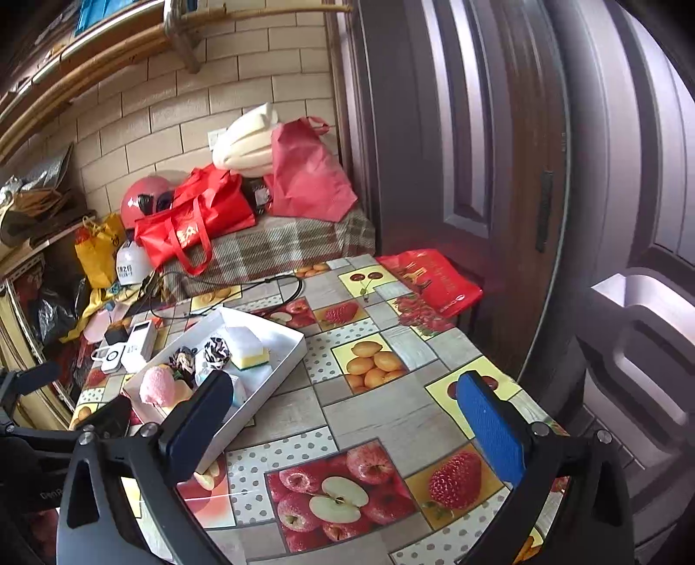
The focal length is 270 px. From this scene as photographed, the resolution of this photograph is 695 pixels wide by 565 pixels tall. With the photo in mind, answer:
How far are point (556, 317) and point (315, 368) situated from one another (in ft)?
1.798

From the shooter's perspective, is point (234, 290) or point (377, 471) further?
point (234, 290)

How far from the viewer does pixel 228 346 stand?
401 millimetres

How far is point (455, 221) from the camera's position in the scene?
30.26 inches

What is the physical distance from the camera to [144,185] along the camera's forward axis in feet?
2.267

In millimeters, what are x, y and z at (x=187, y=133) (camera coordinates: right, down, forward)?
(-644, -657, 802)

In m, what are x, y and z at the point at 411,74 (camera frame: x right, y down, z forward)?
(0.224, -0.747, 0.658)

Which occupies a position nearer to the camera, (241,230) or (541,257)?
(541,257)

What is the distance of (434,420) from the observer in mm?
329

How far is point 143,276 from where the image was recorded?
778 millimetres

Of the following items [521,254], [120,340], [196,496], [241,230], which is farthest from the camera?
[241,230]

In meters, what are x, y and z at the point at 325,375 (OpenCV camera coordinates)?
(-0.033, 0.134, 0.431)

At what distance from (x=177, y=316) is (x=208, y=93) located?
896 mm

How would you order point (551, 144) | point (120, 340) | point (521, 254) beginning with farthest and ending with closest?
point (120, 340)
point (521, 254)
point (551, 144)

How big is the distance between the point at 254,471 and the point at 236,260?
66.5cm

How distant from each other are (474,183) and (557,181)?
14.29 inches

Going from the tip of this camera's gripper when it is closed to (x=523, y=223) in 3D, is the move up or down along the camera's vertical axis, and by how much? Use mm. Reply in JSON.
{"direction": "up", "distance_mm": 166}

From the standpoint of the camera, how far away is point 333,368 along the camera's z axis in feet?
1.457

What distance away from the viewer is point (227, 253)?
2.578 ft

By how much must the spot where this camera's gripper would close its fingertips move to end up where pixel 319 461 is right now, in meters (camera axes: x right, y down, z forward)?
(-0.034, 0.179, 0.167)

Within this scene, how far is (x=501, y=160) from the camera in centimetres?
51.4

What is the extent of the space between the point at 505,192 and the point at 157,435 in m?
0.719

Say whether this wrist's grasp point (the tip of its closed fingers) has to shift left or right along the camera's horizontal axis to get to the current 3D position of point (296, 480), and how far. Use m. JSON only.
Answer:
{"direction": "left", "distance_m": 0.062}

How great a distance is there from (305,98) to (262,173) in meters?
0.433

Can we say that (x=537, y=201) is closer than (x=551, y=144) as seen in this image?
No

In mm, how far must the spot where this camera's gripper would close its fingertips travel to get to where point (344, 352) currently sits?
351

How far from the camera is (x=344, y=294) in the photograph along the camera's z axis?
631 mm
